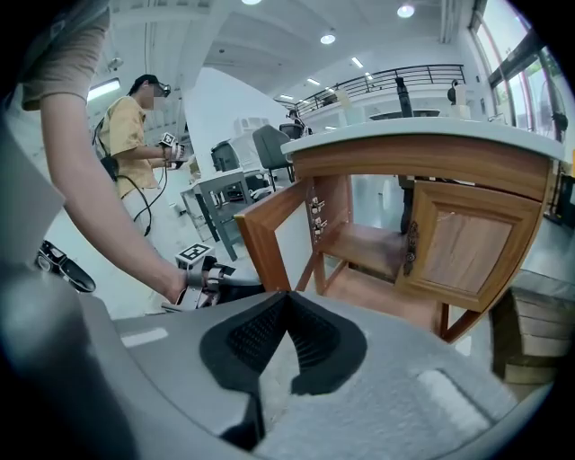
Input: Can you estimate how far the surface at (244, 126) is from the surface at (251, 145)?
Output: approx 2.25 m
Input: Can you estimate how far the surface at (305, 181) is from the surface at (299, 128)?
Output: approx 1.93 m
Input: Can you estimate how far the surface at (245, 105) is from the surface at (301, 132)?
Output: approx 2.39 m
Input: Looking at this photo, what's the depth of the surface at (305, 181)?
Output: Around 0.37 m.
